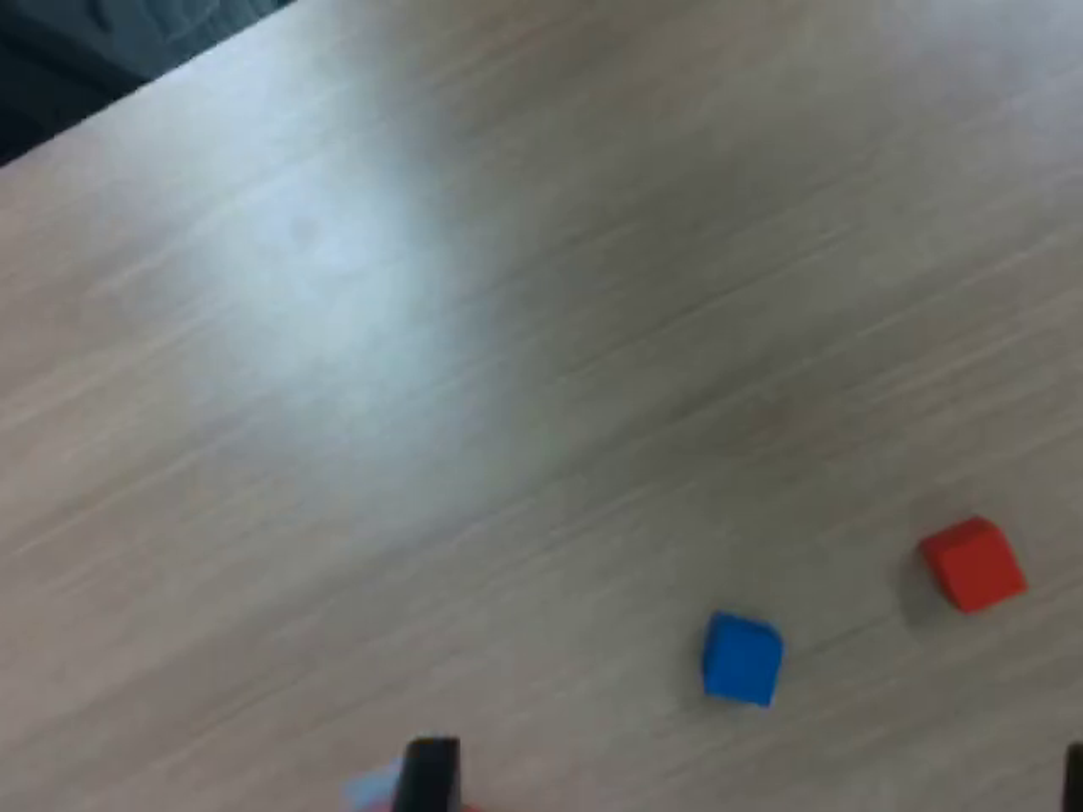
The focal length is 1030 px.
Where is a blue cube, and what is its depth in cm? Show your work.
Position in the image: (742, 652)
Endpoints: (733, 700), (749, 622)
Span in the image = sqrt((749 - 733)^2 + (700 - 622)^2) = 80 px
Real span: about 3.0 cm
Depth = focal length * real span / span in the image = 1030 * 3.0 / 80 = 38.6 cm
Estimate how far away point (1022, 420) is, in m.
0.410
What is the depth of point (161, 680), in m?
0.439
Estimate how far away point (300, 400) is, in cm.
42.8
